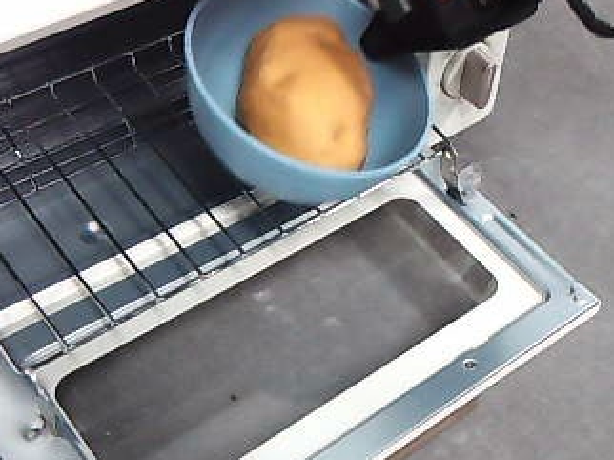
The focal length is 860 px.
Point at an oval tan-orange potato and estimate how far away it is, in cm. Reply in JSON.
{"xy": [307, 90], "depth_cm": 40.9}
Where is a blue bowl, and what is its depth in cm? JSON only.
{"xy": [241, 8], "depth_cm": 42.3}
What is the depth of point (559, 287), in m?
0.48
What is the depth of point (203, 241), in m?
0.48
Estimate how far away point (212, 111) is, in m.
0.39
